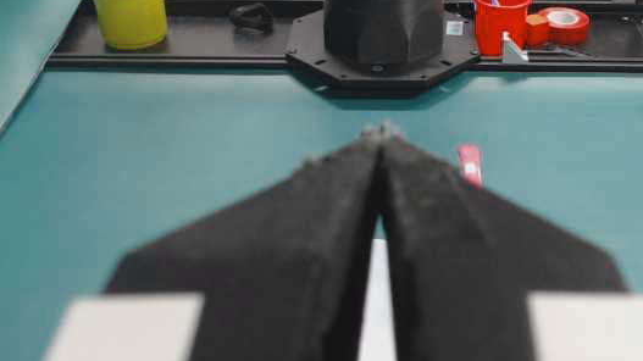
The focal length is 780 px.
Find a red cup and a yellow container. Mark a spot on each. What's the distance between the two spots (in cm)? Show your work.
Red cup: at (503, 20), depth ~ 82.7 cm
Yellow container: at (126, 1), depth ~ 81.2 cm
Offset across the image ~ 39.7 cm
Depth offset = 82.7 - 81.2 = 1.5 cm
Straight-line distance = sqrt(offset across the image**2 + depth offset**2) = sqrt(39.7**2 + 1.5**2) = 39.7 cm
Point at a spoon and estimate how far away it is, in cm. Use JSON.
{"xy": [471, 164], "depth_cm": 64.9}
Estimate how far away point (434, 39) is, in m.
0.777
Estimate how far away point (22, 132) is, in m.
0.698
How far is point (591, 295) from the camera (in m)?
0.063
